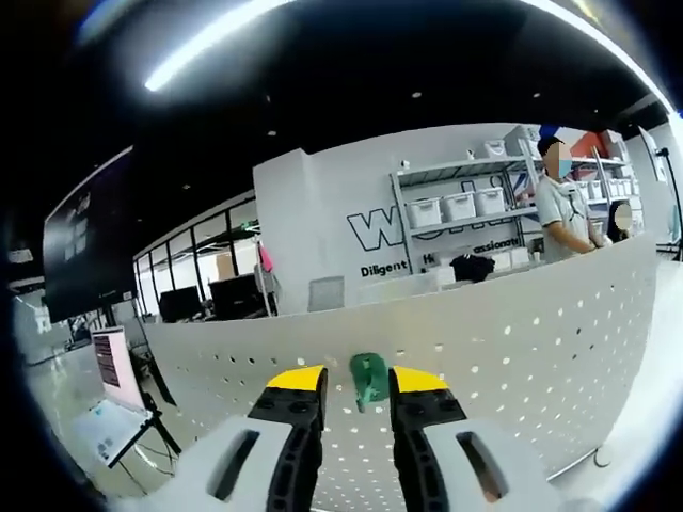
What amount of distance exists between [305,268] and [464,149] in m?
2.45

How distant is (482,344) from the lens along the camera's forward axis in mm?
130

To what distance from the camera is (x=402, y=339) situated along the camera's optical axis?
14.1 centimetres

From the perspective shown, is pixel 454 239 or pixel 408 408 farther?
pixel 454 239

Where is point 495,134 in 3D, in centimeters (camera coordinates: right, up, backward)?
(186.0, 168.0, -221.0)

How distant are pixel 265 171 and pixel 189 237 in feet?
8.57

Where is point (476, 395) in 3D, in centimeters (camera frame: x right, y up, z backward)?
(9.3, -10.3, -13.3)

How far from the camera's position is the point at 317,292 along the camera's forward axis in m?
2.20

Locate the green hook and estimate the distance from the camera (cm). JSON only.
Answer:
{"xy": [368, 379], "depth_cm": 14.6}

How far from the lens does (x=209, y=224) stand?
3723 millimetres

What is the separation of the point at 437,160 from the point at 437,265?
4.125ft

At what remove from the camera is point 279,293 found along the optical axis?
269.9 cm

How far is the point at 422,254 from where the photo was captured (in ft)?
8.27

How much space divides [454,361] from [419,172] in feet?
7.05

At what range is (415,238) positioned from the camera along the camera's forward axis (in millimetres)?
2524

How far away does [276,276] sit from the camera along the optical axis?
2.70 metres

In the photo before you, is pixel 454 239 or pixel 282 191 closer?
pixel 454 239

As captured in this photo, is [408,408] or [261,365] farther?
[261,365]

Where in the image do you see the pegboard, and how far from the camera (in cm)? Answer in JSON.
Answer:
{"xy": [513, 340], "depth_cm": 12.5}
